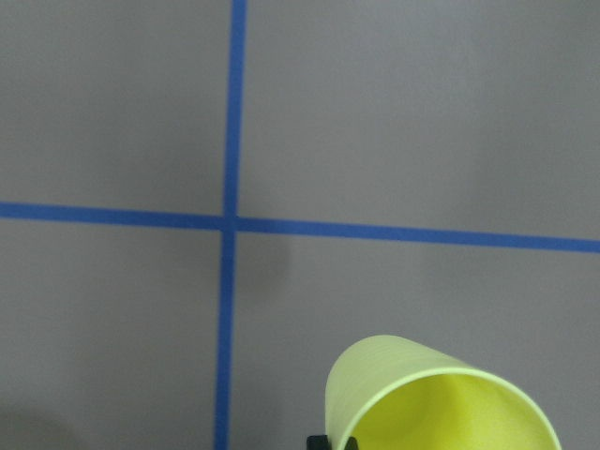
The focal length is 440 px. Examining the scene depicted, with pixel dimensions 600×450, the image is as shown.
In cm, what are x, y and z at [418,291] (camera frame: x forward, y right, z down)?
(34.2, 9.3, 5.0)

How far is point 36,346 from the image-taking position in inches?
11.55

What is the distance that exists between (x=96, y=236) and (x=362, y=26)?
0.246 metres

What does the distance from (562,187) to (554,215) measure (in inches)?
0.95

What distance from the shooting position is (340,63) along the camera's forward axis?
0.325m

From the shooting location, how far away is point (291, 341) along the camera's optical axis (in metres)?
0.324

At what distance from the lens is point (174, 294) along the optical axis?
0.308 metres

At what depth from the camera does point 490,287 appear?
35.3 cm

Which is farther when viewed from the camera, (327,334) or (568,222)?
(568,222)

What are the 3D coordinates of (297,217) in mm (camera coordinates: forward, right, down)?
(323, -2, -7)

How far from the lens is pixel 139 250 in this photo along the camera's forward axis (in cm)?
30.4

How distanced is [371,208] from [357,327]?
9.2cm

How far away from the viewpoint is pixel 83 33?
0.294 m

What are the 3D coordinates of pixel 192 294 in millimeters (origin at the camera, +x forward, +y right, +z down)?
(310, -77, 48)

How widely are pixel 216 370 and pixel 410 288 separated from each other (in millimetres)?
159

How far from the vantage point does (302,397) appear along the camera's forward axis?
1.071 ft

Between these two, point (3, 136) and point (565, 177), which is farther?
point (565, 177)

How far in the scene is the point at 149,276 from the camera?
30.5 centimetres

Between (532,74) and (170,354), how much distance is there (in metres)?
0.357

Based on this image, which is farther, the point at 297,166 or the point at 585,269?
the point at 585,269
